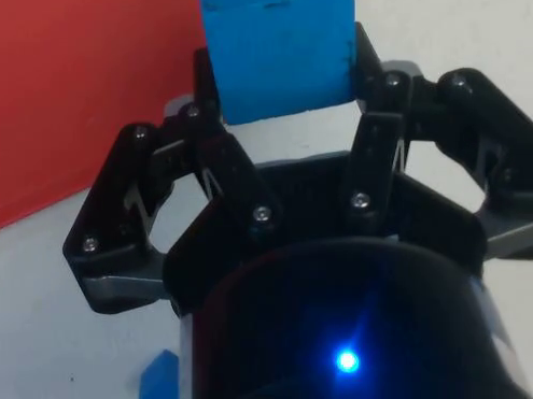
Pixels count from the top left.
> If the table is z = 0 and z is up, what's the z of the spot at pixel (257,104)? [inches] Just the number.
7.3
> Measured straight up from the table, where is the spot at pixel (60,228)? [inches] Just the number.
0.0
